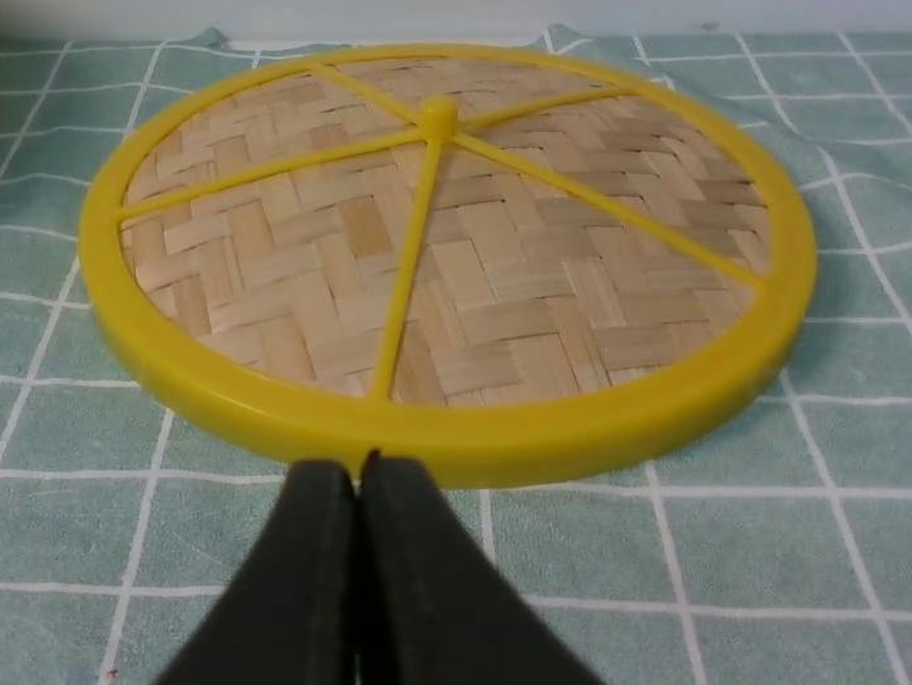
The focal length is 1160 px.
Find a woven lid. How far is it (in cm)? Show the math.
Location: (580, 245)
Endpoints: (122, 231), (769, 231)
Apparent span = 769 - 122 = 647 px
True span: about 22.2 cm
Distance = focal length * true span / apparent span = 1160 * 22.2 / 647 = 39.8 cm
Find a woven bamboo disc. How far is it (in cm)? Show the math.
Location: (449, 254)
Endpoints: (85, 265), (814, 265)
Apparent span = 814 - 85 = 729 px
True span: about 24.0 cm
Distance = focal length * true span / apparent span = 1160 * 24.0 / 729 = 38.2 cm
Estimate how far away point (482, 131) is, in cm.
43.9
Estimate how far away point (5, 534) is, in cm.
31.9
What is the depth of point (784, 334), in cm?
35.0
